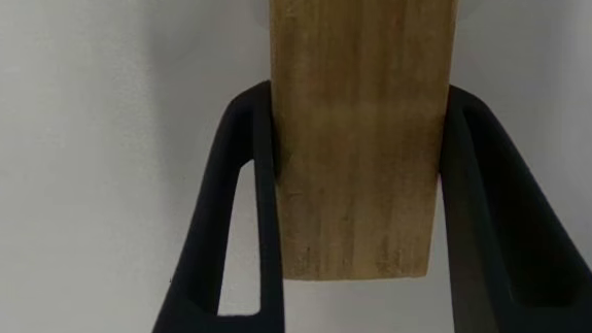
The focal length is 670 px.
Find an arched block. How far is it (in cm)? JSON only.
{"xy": [360, 96], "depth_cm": 10.4}
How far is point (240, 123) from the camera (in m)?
0.109
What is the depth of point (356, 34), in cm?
9.9
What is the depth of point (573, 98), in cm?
13.9
